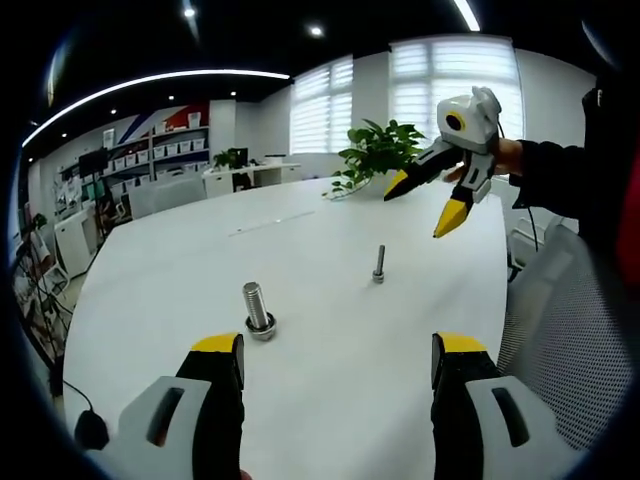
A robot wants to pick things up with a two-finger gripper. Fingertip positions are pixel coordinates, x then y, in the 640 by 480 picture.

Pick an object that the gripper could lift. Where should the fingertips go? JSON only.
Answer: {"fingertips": [[368, 268], [390, 261]]}

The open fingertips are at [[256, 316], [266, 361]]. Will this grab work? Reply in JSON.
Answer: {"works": false, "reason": "finger_hits_object"}

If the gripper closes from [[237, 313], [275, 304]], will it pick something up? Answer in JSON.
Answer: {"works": true}

